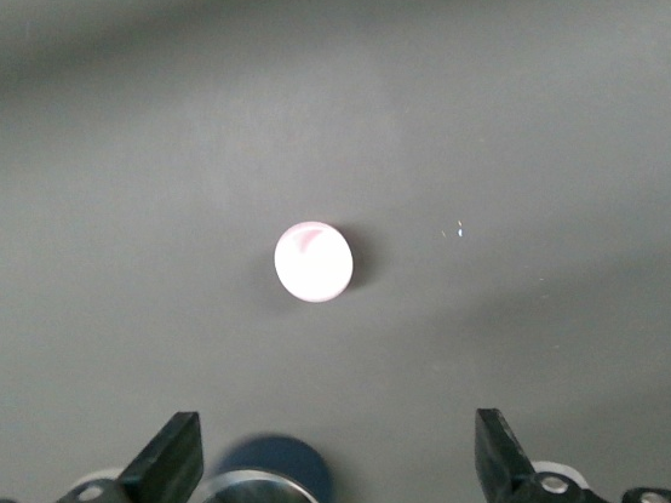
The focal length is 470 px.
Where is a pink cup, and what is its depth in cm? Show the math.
Position in the image: (315, 262)
Edges: (313, 222), (313, 302)
Apparent span = 302 − 222 = 80 px
True span ≈ 8.5 cm
Depth = focal length × true span ÷ apparent span = 470 × 8.5 ÷ 80 = 49.9 cm
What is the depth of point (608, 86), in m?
0.508
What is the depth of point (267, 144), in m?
0.525
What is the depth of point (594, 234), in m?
0.539
